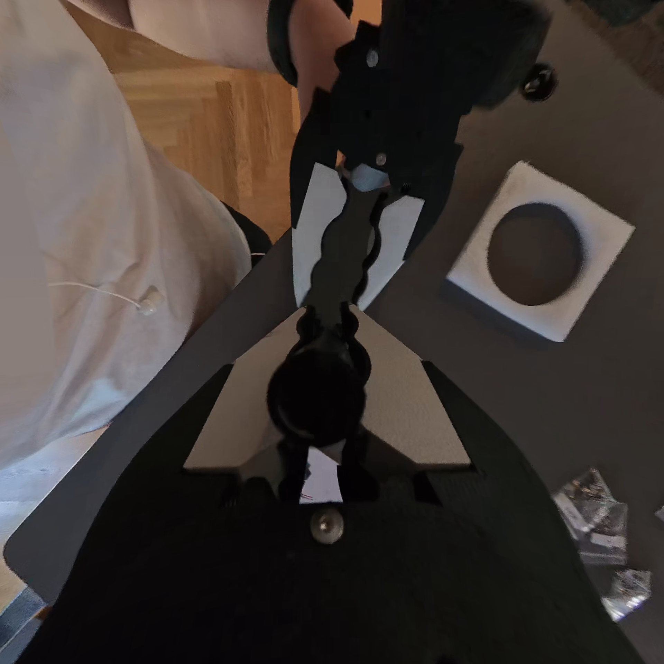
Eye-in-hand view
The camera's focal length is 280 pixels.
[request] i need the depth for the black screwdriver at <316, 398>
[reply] About 6.2 centimeters from the camera.
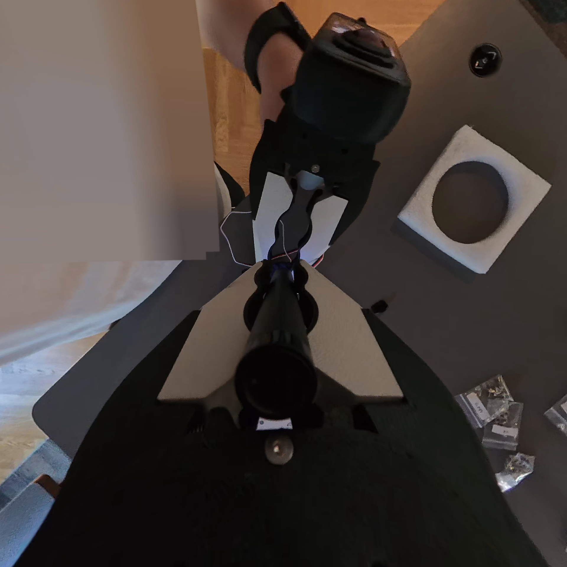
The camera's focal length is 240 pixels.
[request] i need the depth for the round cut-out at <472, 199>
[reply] About 27.5 centimeters from the camera.
